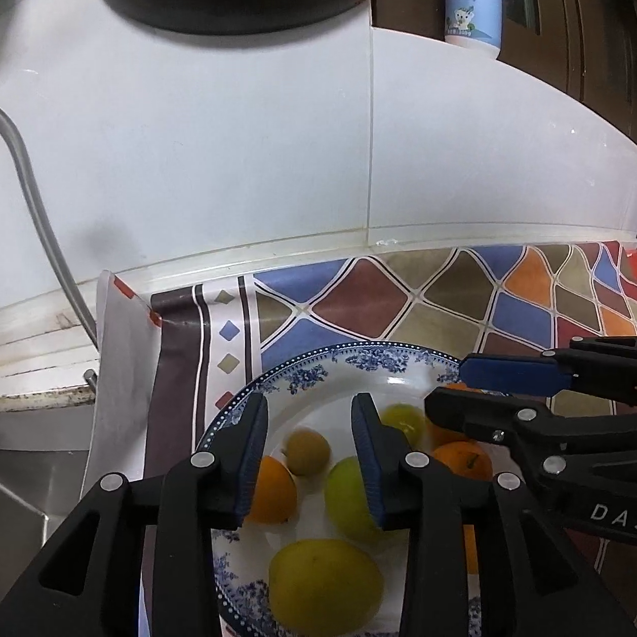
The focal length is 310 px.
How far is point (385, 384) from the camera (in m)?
0.203
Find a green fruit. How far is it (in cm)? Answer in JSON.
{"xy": [345, 496], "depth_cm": 11.8}
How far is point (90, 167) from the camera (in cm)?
17.3
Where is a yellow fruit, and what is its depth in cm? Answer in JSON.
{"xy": [306, 448], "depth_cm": 15.2}
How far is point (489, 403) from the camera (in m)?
0.098
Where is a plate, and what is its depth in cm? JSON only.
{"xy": [311, 391], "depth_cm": 20.1}
